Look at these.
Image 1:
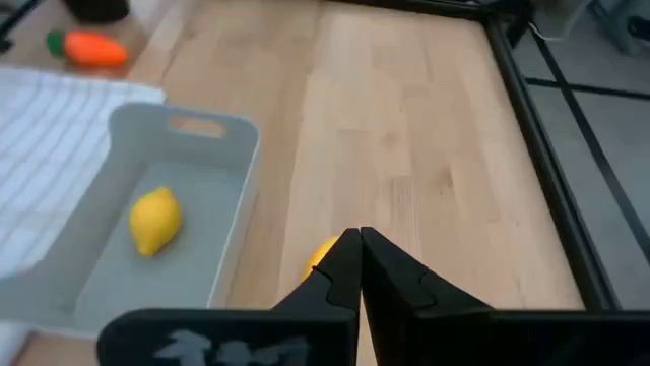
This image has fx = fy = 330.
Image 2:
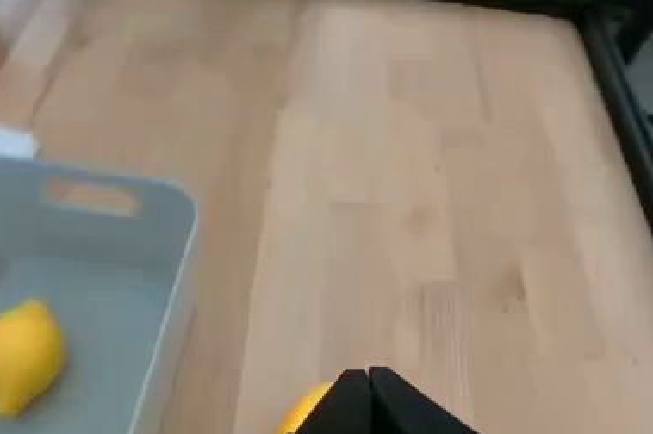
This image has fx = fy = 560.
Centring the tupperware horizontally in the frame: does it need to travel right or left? right
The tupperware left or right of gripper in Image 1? left
